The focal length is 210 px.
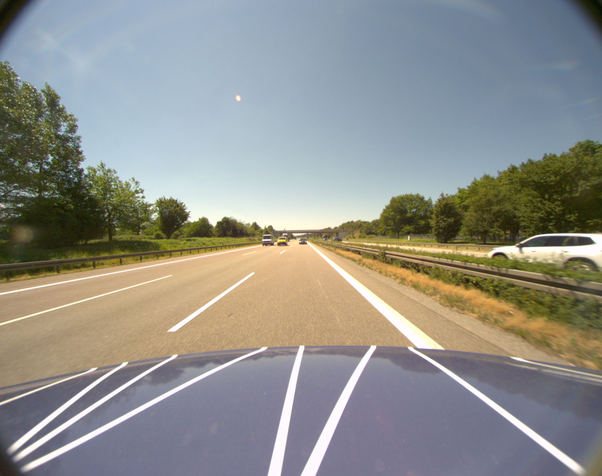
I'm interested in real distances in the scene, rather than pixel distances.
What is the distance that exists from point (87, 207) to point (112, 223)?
7.03 ft

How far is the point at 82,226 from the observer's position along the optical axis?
18.4 metres

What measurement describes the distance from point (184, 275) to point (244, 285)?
15.0ft

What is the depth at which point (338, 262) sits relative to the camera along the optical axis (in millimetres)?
13020

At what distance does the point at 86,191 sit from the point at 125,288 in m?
18.4

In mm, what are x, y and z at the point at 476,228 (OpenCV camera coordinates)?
(25838, -1805, 31256)

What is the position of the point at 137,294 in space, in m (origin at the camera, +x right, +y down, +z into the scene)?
(-5.35, 1.76, 6.85)

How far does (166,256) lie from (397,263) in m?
22.5

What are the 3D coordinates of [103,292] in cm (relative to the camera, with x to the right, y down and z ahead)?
(-692, 180, 735)

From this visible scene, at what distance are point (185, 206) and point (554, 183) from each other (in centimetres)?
4922

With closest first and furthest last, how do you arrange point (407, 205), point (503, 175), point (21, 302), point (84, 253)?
1. point (21, 302)
2. point (84, 253)
3. point (503, 175)
4. point (407, 205)

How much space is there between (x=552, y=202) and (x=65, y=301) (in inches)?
1475

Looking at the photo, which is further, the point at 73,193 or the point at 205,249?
the point at 205,249

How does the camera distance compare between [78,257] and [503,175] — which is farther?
[503,175]

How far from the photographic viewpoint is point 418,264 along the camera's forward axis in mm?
7480

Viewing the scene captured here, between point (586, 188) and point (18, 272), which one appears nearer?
point (18, 272)

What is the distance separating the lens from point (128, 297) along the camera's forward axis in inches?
256

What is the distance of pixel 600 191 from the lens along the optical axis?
2048 centimetres

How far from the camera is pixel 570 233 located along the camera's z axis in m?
20.9

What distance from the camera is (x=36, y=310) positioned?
552cm

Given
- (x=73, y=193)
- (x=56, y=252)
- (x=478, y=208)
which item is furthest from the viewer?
(x=478, y=208)

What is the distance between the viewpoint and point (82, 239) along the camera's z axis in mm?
18791

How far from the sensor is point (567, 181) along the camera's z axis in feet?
68.9
